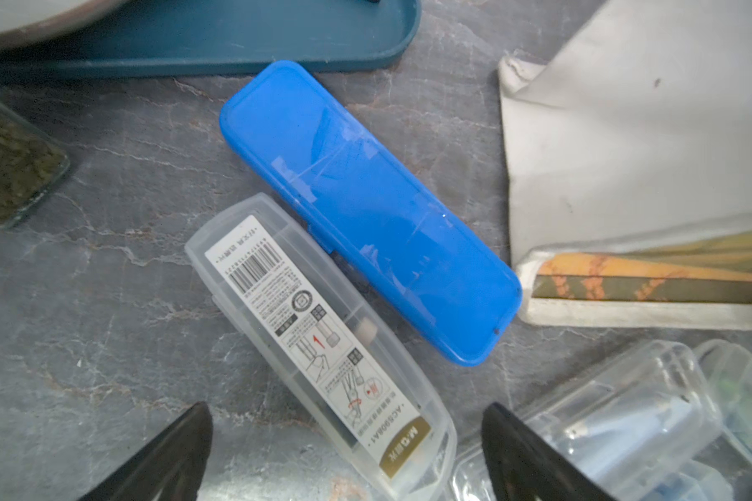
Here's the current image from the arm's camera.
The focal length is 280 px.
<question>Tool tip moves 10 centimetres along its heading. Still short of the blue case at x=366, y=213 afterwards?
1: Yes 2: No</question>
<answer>2</answer>
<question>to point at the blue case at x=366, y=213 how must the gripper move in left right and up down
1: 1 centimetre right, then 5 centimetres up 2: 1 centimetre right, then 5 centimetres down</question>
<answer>1</answer>
